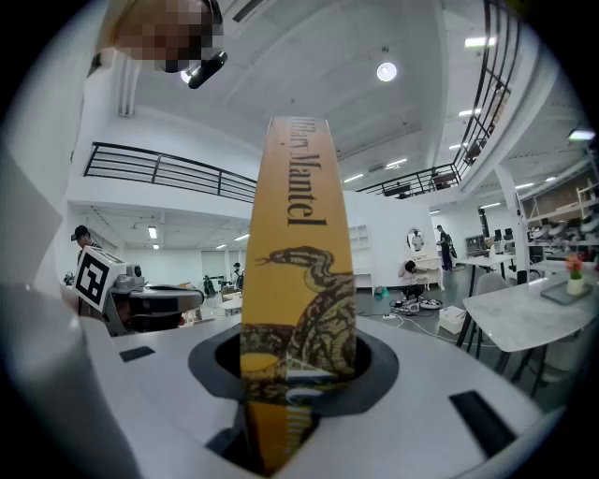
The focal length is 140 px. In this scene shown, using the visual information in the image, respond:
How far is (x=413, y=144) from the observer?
4667 mm

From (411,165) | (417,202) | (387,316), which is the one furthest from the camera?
(411,165)

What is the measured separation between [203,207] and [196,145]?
1.811 m

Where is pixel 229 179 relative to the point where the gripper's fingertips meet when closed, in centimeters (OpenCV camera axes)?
(-173.9, -167.7, 318.9)

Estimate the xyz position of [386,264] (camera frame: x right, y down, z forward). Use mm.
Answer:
(2358, 605, 3348)

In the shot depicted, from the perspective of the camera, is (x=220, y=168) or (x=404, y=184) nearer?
(x=220, y=168)

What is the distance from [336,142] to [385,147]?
94.37 inches

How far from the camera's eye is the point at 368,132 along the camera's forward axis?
4598 millimetres

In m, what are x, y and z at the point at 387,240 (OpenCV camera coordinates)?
(2.387, -0.015, 3.327)

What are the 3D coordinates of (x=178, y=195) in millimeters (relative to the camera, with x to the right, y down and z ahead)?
(-2300, -902, 2187)

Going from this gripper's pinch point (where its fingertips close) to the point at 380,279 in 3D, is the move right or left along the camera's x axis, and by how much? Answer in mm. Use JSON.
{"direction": "right", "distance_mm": 2266}

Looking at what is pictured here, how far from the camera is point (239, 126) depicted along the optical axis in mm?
3482

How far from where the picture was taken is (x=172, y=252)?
5.452m

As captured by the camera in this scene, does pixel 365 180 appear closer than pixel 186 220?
No

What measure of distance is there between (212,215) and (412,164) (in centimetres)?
959.6

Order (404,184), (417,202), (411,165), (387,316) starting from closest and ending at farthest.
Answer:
(387,316) < (417,202) < (404,184) < (411,165)

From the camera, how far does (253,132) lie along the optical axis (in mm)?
3875

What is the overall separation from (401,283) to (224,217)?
15.446 feet

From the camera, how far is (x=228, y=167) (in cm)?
341.2

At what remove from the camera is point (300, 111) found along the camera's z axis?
12.404 ft

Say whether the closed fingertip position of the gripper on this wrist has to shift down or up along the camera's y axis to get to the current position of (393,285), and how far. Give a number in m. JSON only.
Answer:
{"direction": "down", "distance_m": 1.122}

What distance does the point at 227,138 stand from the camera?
3.415 metres

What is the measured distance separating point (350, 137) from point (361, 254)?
16.275 ft

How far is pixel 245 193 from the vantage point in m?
3.772

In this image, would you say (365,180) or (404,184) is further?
(365,180)

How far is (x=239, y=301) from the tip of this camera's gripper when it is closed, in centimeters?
189.7

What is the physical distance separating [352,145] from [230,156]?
518.7cm
